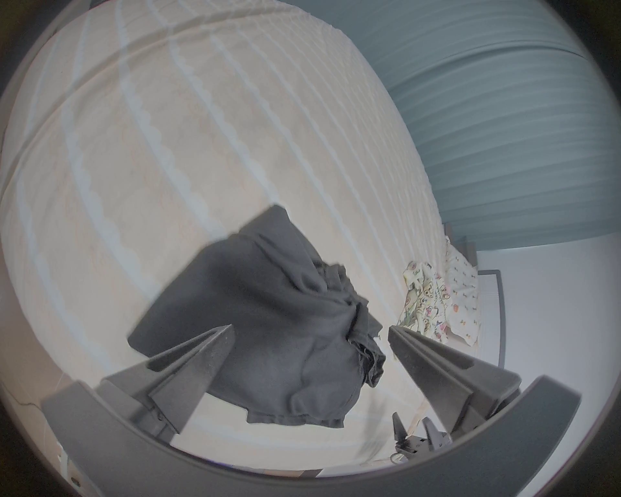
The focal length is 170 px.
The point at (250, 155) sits 173mm from the camera.
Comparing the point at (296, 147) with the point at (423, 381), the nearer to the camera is the point at (423, 381).
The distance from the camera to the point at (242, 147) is 167mm.
